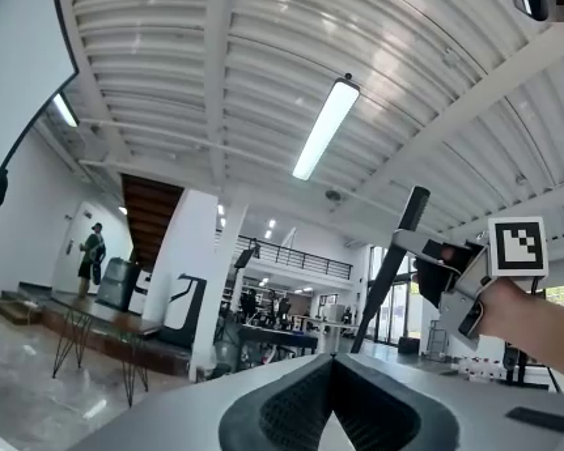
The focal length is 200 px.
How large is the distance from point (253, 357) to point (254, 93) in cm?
321.3

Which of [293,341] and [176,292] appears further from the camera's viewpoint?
[176,292]

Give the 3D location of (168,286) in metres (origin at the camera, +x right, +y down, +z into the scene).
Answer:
(-1.858, 0.915, 3.008)

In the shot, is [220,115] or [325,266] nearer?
[220,115]

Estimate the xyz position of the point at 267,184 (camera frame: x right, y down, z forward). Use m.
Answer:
(-0.231, -0.634, 3.175)

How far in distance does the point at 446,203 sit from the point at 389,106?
175.5cm

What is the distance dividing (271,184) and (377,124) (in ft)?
5.984

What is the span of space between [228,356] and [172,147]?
9.973 ft

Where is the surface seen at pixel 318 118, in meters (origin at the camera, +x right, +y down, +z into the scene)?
(0.259, -0.866, 1.513)

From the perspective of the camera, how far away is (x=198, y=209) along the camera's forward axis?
381.1cm

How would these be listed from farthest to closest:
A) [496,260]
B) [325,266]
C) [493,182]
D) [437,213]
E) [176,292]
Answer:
1. [325,266]
2. [176,292]
3. [437,213]
4. [493,182]
5. [496,260]

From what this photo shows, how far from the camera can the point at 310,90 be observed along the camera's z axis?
1619 millimetres

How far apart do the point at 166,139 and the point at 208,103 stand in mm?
1234

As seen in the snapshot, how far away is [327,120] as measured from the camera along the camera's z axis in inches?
59.12

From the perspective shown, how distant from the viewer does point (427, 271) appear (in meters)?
0.225

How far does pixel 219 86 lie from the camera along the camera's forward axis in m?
1.732

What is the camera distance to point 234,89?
70.77 inches

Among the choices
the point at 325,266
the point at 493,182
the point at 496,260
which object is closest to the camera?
the point at 496,260

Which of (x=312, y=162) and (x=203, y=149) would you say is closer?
(x=312, y=162)

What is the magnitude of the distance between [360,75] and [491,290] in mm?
1797

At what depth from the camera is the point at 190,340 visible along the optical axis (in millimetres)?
2575

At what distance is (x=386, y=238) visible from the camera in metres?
3.498

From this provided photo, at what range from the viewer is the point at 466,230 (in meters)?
2.427
